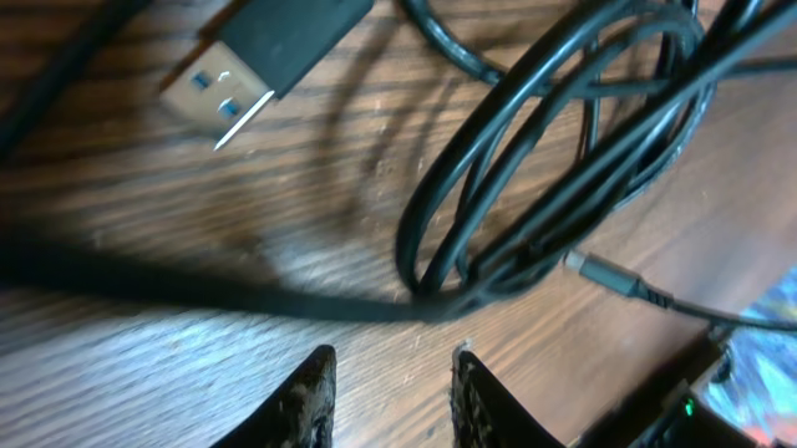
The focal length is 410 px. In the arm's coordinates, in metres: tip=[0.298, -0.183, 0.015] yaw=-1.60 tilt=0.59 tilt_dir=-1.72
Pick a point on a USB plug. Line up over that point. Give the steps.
USB plug: at (268, 50)
Where the gripper would land: (343, 303)
Error right in the picture ≈ -0.012 m
Error up in the picture ≈ 0.068 m
Picture right, in the arm's axes = (cos(yaw), sin(yaw)) = (cos(-1.60), sin(-1.60)) = (-0.029, -1.000)
Picture up, in the arm's axes = (-sin(yaw), cos(yaw)) = (1.000, -0.029)
Move = error right * picture right + error up * picture up = -0.012 * (-0.029, -1.000) + 0.068 * (1.000, -0.029) = (0.068, 0.010) m
Goal = tip + move = (0.298, -0.183) + (0.068, 0.010) = (0.366, -0.173) m
Distance to move = sqrt(0.068^2 + 0.010^2) = 0.069 m
Lined up to begin with (within 0.02 m)? 0.069 >= 0.02, so no
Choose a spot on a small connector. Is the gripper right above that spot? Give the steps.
Small connector: at (617, 276)
Where the gripper would land: (343, 303)
Error right in the picture ≈ 0.156 m
Error up in the picture ≈ -0.053 m, after correcting for the viewing angle (in raw pixels, the point is above the landing spot)
Picture right, in the arm's axes = (cos(yaw), sin(yaw)) = (cos(-1.60), sin(-1.60)) = (-0.029, -1.000)
Picture up, in the arm's axes = (-sin(yaw), cos(yaw)) = (1.000, -0.029)
Move = error right * picture right + error up * picture up = 0.156 * (-0.029, -1.000) + (-0.053) * (1.000, -0.029) = (-0.058, -0.154) m
Goal = tip + move = (0.298, -0.183) + (-0.058, -0.154) = (0.240, -0.337) m
Distance to move = sqrt((-0.058)^2 + (-0.154)^2) = 0.165 m
Lined up (within 0.02 m)? 0.165 >= 0.02, so no
